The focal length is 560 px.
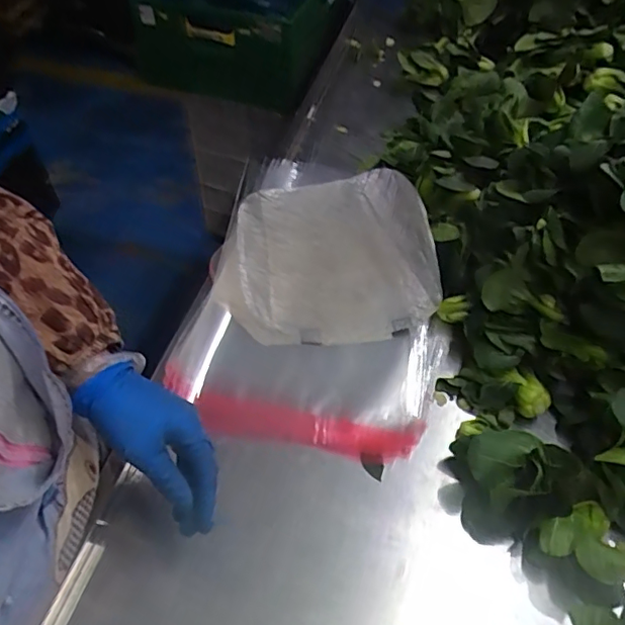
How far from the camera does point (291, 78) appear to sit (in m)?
1.159

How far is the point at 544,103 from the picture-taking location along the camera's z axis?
0.870 meters

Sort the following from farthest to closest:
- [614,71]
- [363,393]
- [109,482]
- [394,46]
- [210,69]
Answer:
[210,69], [394,46], [614,71], [363,393], [109,482]

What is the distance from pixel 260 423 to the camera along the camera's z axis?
1.830ft

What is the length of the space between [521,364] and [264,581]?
12.63 inches

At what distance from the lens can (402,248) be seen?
0.684 metres

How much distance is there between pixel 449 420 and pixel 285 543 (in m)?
0.206

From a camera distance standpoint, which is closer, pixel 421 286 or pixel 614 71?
pixel 421 286

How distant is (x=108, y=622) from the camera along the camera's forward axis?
46.2 centimetres

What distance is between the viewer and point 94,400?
39.5 centimetres

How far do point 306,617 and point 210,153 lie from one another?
140.6cm

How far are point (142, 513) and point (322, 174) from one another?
1.630 ft

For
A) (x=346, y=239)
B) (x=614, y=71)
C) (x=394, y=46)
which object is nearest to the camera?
(x=346, y=239)

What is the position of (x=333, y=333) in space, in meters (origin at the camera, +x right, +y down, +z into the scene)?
(0.023, 0.023, 0.629)

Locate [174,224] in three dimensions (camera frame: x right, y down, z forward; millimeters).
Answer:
(-450, -288, 1839)

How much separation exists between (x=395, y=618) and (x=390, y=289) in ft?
1.112

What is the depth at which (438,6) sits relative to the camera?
3.334ft

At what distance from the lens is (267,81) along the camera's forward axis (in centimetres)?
117.0

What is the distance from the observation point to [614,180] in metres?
0.518

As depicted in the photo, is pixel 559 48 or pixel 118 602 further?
pixel 559 48

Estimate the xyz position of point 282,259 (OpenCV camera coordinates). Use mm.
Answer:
(-36, -64, 683)

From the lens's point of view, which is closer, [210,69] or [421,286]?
[421,286]

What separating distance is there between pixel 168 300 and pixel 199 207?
0.310 meters
